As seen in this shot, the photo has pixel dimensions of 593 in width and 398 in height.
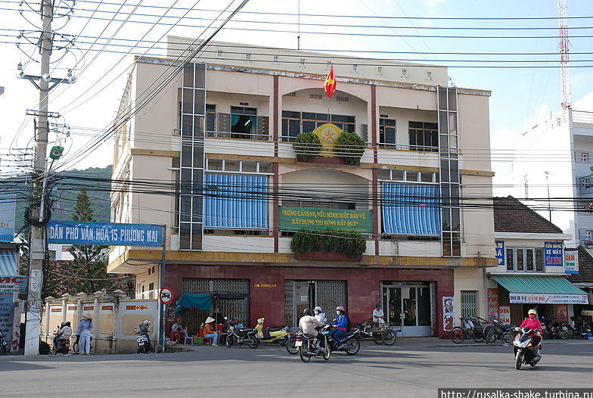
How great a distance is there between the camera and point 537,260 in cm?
3428

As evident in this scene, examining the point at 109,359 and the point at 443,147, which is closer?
the point at 109,359

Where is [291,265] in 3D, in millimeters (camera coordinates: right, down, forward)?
(-226, 3077, 30908)

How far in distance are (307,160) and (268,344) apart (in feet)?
28.4

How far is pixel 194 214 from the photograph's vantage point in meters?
29.4

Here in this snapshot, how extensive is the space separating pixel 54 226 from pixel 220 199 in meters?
7.71

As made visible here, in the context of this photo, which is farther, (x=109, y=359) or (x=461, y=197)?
(x=461, y=197)

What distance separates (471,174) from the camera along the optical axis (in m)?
33.5

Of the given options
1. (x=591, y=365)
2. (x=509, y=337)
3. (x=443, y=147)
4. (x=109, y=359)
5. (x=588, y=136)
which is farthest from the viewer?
(x=588, y=136)

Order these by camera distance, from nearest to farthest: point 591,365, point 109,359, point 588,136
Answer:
point 591,365 < point 109,359 < point 588,136

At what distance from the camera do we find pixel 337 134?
103 feet

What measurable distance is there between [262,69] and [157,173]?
6915 millimetres

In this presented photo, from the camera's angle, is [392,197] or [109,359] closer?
[109,359]

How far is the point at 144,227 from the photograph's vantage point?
27.1 metres

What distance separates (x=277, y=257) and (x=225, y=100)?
795cm

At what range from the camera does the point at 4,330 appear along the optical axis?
26144 millimetres

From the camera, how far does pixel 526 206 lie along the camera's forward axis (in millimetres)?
35750

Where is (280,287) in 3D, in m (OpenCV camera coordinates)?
(-0.74, 4.05, 30.64)

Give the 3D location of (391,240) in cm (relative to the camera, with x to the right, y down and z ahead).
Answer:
(453, 200, 3209)

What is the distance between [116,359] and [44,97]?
9385 mm

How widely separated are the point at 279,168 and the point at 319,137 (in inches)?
93.3

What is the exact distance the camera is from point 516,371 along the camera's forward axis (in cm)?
1558

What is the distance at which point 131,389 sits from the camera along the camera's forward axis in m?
12.4
